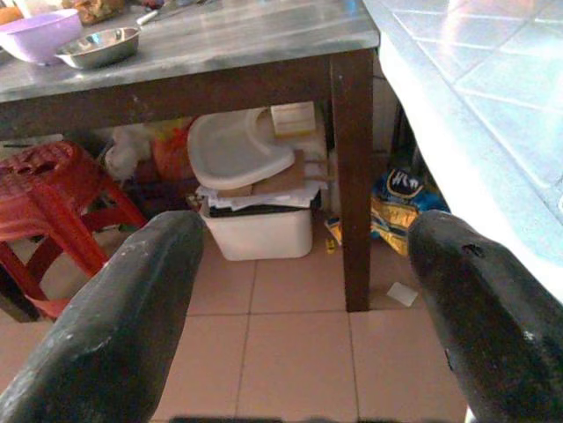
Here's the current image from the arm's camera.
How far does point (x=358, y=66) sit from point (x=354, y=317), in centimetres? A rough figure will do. 66
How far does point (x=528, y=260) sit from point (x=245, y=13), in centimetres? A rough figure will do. 67
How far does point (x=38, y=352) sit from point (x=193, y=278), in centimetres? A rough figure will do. 4
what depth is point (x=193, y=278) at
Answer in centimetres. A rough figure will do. 9
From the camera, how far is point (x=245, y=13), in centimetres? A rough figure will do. 68
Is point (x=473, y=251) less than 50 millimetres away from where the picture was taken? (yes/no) no
